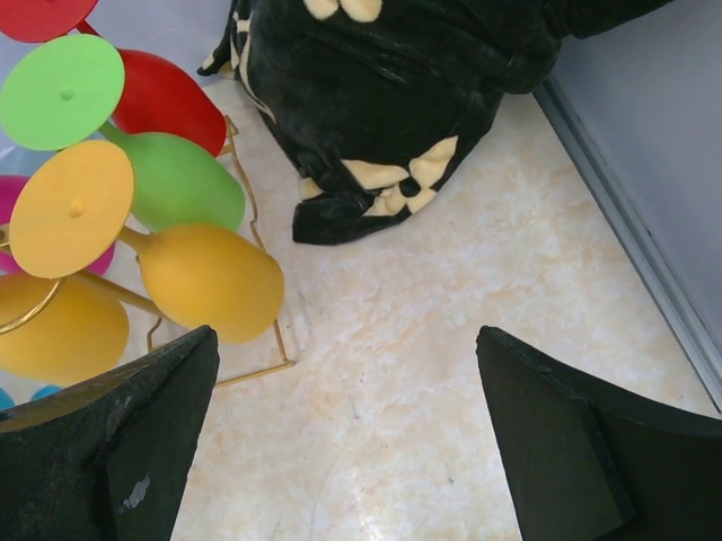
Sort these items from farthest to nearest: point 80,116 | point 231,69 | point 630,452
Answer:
point 231,69, point 80,116, point 630,452

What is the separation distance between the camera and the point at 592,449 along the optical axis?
7.9cm

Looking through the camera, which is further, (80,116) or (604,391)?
(80,116)

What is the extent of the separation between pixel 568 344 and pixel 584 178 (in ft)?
0.684

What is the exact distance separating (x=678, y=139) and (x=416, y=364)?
1.176 feet

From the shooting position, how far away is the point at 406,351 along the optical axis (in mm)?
509

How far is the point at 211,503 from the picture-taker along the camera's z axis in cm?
48.8

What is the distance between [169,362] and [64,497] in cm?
4.2

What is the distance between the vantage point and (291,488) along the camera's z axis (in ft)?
1.582

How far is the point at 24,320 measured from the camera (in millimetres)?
214

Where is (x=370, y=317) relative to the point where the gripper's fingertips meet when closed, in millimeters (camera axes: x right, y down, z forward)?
(15, 31, 377)

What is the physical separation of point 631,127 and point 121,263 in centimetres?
65.6

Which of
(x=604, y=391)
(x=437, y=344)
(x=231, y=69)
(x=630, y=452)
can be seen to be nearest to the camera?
(x=630, y=452)

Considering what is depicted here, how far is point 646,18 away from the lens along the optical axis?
426 mm

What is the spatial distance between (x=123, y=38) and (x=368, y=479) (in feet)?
2.062

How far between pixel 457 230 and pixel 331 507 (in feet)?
1.139

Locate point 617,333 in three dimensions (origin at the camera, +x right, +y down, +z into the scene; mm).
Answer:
(284, 65, 485)

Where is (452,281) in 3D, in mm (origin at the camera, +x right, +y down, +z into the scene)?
(109, 8, 526)

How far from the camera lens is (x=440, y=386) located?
493 mm

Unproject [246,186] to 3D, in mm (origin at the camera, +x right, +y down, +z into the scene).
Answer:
(-155, -119, 599)

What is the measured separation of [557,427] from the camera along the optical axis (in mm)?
92

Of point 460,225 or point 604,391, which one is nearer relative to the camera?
point 604,391

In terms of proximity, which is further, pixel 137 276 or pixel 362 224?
pixel 137 276

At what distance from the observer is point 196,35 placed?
1.965 feet

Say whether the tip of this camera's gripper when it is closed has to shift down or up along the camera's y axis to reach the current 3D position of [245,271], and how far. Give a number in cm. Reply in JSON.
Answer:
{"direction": "up", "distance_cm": 2.2}

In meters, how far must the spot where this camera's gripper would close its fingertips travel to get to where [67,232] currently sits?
0.158

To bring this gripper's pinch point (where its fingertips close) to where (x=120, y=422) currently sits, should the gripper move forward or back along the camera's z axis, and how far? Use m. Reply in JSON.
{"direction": "back", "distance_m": 0.063}
